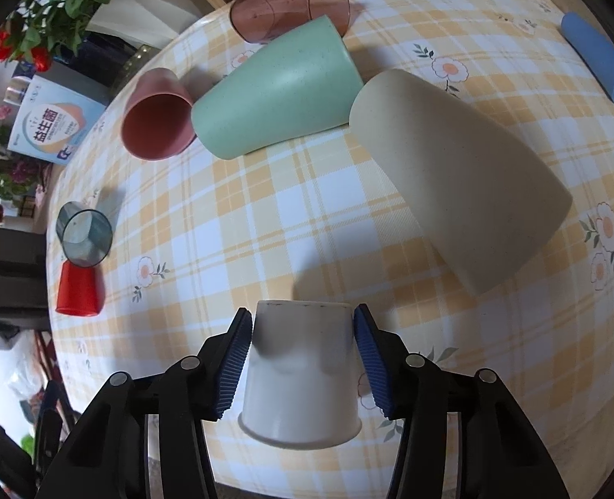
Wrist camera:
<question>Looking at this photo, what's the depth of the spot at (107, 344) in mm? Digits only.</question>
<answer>231</answer>
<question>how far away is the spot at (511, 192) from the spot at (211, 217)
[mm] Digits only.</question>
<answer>189</answer>
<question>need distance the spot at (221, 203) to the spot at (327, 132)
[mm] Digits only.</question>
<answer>95</answer>
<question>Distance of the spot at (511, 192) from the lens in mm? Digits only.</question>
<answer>66</answer>
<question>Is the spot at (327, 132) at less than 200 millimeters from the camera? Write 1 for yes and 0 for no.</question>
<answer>1</answer>
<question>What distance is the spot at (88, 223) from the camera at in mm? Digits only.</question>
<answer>206</answer>
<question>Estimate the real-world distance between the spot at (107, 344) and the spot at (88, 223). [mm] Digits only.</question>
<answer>155</answer>
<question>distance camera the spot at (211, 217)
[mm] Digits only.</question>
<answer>186</answer>
